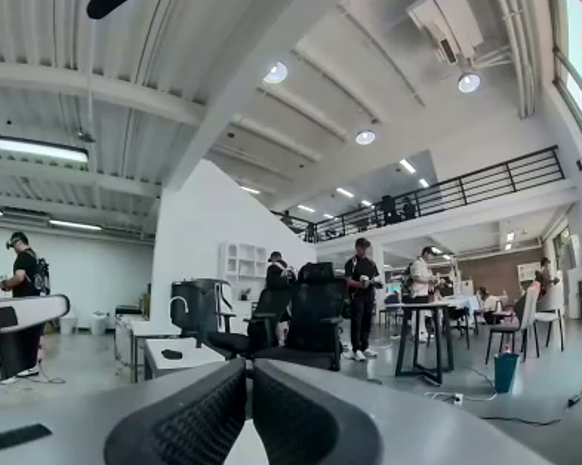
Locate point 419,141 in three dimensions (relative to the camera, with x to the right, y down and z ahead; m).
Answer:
(4.013, -2.791, 6.398)

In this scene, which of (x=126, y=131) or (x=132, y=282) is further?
(x=132, y=282)

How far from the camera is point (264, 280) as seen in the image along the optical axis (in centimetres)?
480.3

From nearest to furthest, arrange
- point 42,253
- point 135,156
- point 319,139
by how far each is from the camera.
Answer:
point 135,156, point 42,253, point 319,139

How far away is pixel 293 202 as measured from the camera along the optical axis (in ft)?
32.73

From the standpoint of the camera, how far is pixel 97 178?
2673mm

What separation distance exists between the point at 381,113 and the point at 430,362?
705.1 centimetres

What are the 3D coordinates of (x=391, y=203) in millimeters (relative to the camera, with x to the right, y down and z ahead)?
(3189, -921, 6955)

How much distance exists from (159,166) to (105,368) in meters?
3.19

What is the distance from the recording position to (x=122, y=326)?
2.39 meters

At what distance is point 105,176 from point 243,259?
9.860 feet

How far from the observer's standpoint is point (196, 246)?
375.7 centimetres

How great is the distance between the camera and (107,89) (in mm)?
1349

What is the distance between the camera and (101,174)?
272.7 centimetres

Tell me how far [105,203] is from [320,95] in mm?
6527

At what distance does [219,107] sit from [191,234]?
255.3cm

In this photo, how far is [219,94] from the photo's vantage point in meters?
1.64

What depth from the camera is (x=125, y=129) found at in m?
2.05

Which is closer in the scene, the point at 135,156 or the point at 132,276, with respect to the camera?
the point at 135,156

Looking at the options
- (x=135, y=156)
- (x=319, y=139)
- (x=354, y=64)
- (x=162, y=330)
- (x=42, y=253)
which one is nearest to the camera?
(x=162, y=330)

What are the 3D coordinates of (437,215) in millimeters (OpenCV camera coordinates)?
(3986, -492, 5708)

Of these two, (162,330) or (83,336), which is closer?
(162,330)

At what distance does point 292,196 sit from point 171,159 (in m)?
7.54
